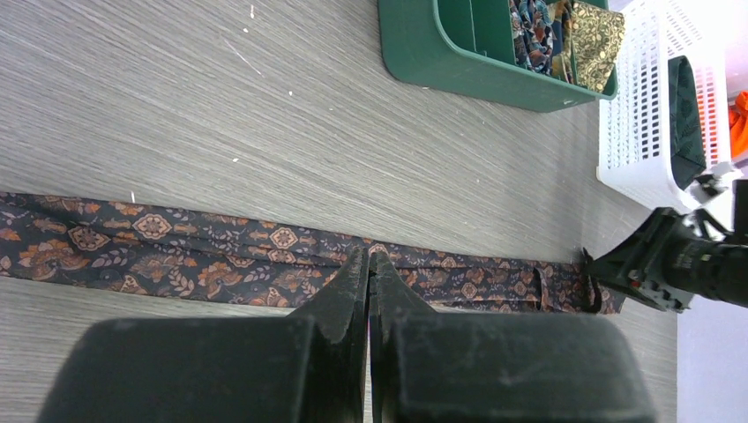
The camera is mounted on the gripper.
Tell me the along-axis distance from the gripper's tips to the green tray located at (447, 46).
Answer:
about 20.4 centimetres
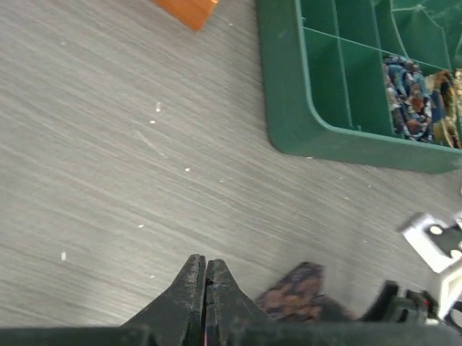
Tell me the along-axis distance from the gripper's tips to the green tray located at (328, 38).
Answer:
about 31.9 centimetres
